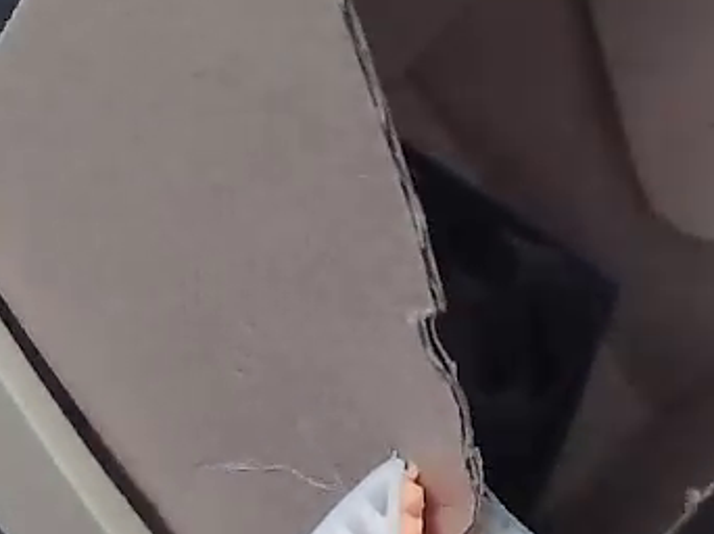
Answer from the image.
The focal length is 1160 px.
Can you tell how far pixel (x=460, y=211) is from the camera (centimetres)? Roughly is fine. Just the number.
31
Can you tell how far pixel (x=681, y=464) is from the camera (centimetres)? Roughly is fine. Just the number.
28
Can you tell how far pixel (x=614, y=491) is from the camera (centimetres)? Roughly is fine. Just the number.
29
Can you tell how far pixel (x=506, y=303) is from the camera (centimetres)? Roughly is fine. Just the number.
30
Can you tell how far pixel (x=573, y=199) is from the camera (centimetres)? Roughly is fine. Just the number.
31
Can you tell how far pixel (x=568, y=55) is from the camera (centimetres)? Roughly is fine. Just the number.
29
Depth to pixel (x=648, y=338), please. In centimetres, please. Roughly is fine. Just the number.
32
